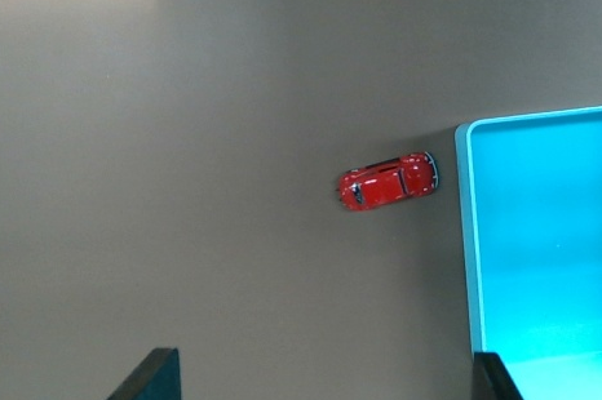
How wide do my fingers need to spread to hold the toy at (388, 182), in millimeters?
44 millimeters

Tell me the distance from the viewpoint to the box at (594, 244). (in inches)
22 inches

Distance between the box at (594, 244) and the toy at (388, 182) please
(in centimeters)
25 centimeters

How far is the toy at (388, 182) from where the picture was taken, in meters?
0.52 meters

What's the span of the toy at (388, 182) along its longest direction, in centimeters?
11 centimeters

